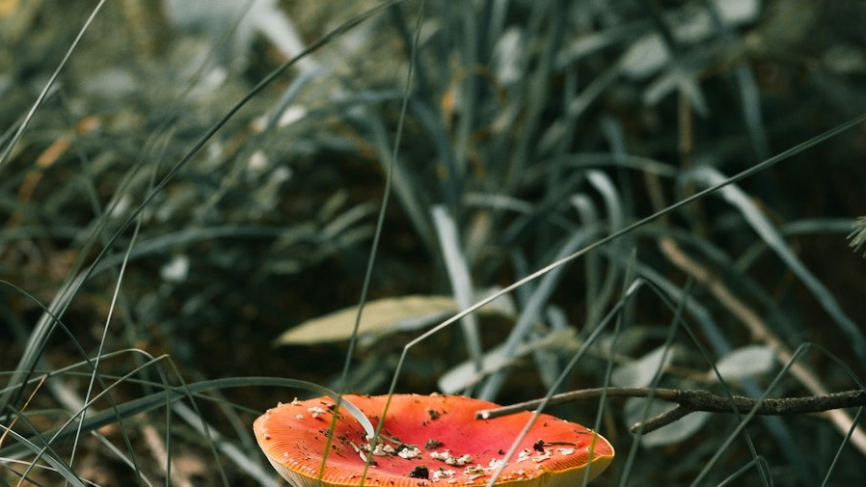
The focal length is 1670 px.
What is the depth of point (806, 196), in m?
0.95
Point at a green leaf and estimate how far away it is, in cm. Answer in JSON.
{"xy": [370, 320], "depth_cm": 71.9}
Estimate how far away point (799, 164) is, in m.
0.96
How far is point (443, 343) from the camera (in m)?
0.81
